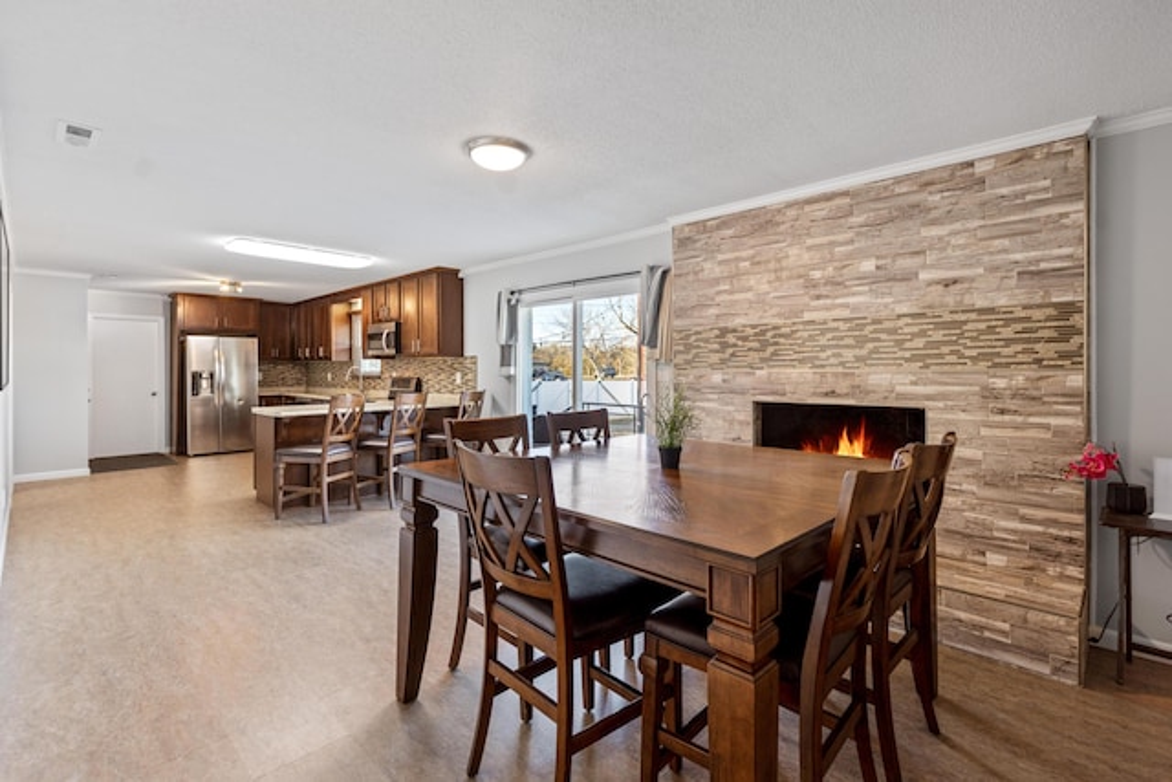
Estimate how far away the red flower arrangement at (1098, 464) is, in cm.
231.2
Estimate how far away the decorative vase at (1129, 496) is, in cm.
240.6
